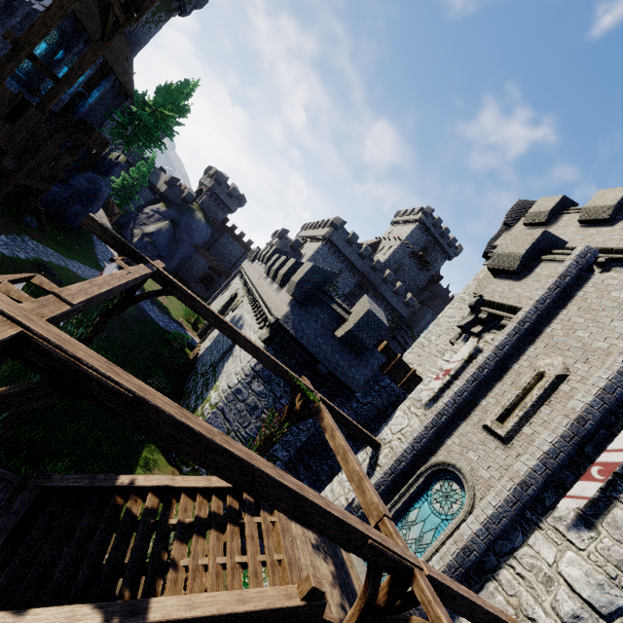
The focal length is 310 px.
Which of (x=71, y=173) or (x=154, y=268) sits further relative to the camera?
(x=71, y=173)

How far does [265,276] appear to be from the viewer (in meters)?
24.8

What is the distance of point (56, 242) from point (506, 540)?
3217 cm

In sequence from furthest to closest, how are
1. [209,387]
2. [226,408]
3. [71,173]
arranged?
1. [71,173]
2. [209,387]
3. [226,408]

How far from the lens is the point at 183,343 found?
26719mm

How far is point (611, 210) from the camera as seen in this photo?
14062 millimetres

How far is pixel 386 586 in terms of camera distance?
4.82 m

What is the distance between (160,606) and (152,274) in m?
6.73

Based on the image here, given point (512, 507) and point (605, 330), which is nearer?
point (512, 507)

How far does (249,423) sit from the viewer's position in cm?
1430

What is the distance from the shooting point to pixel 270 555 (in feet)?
22.7

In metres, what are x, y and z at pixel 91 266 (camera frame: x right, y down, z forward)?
(-18.82, -3.86, 26.59)

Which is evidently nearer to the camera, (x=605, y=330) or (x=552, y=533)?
(x=552, y=533)

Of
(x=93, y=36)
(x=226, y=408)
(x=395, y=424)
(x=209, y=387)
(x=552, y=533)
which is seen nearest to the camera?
(x=552, y=533)

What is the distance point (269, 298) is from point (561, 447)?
49.0ft

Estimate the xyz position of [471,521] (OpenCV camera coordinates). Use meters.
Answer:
(3.71, 4.86, 7.22)

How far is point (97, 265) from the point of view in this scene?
93.5 feet

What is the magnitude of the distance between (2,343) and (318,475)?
14779mm

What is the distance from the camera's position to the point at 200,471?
14359 mm

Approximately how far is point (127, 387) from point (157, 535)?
568 cm

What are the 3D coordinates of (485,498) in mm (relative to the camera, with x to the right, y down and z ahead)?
(4188, 4516, 7508)

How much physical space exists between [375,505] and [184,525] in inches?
179

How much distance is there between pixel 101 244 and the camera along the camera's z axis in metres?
34.4
